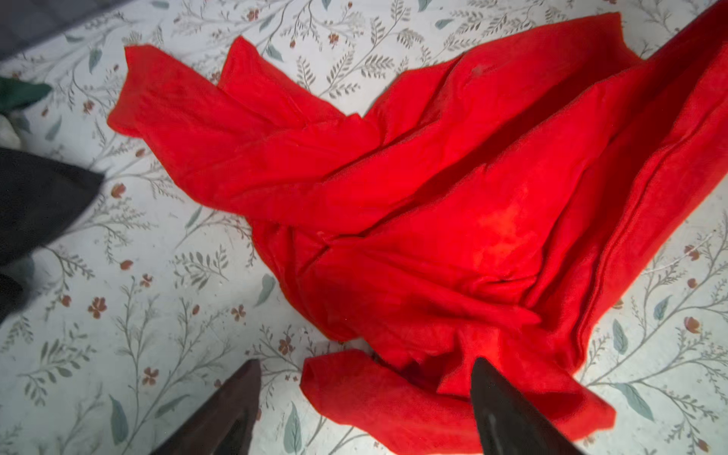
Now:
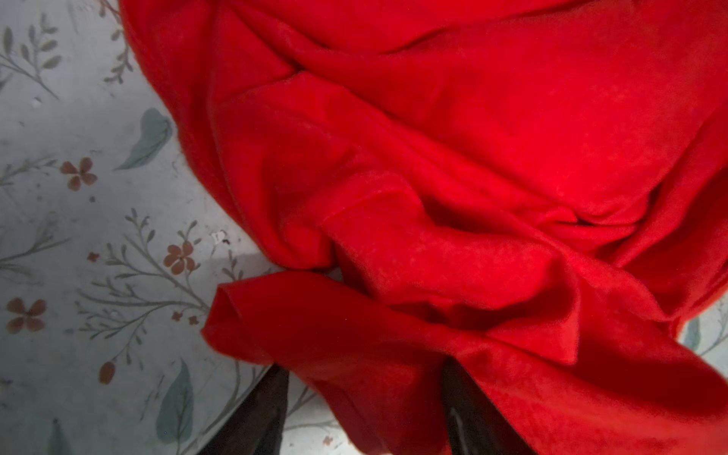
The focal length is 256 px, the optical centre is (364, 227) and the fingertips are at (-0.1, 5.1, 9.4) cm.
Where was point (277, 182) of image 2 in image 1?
[327, 300]
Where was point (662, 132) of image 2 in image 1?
[527, 224]
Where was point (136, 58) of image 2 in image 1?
[258, 254]
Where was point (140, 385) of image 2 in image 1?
[274, 419]
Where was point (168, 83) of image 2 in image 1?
[274, 263]
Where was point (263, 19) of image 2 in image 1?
[312, 232]
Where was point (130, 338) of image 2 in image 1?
[266, 393]
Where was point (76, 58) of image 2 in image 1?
[233, 260]
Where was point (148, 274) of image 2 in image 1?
[271, 357]
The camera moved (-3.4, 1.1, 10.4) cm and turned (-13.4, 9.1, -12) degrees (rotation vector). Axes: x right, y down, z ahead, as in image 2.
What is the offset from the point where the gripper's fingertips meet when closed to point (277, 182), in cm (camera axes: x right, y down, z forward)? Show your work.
Same point in image 1: (327, 300)
Lens distortion: small, but non-square pixels can throw off triangulation
Depth by eye ~ 8.5 cm
Right of the camera = (x - centre x) * depth / focal length = (277 - 364) * 8.5 / 256 = -2.9 cm
Down from the camera = (y - centre y) * depth / focal length = (182 - 227) * 8.5 / 256 = -1.5 cm
From the fingertips = (right, down, depth) - fingertips = (-2.9, -1.5, 8.5) - (-0.1, 5.1, 9.4) = (-2.8, -6.6, -0.9) cm
Between the fingers? no
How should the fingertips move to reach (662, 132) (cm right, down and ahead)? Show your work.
Same point in image 1: (527, 224)
Lens distortion: small
Corrected for the turn = (527, 224) rotated by (13.4, -9.1, 12) degrees = (480, 194)
Parallax in x = 480 - 662 = -182 px
Pixels from centre = 480 - 364 = 116 px
Depth = (focal length * move right - pixels from centre * move ahead) / parallax = (256 * (-3.4) - 116 * 10.4) / (-182) = (-870.4 - 1206.4) / (-182) = -2076.8 / (-182) = 11.4 cm
Right of the camera ~ 13.3 cm
Down from the camera ~ -4.0 cm
From the fingertips = (right, down, depth) - fingertips = (13.3, -4.0, 11.4) - (-0.1, 5.1, 9.4) = (13.4, -9.1, 2.0) cm
Between the fingers? no
